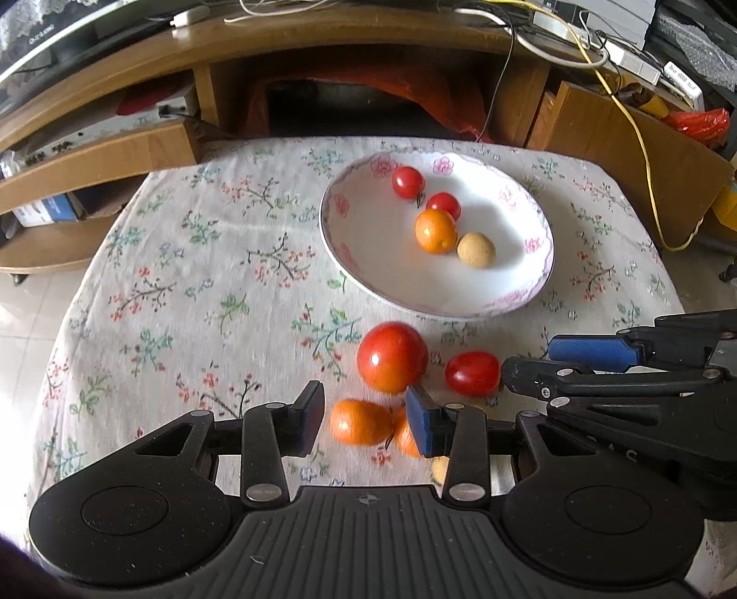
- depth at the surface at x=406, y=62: 37.9 centimetres.
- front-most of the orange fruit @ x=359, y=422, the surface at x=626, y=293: The orange fruit @ x=359, y=422.
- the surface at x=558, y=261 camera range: 27.5 centimetres.
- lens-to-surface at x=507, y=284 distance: 24.4 centimetres.
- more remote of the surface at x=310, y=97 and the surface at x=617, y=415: The surface at x=310, y=97.
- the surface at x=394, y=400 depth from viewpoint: 21.3 centimetres.
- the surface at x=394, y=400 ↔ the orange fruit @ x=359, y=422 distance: 4.2 centimetres.
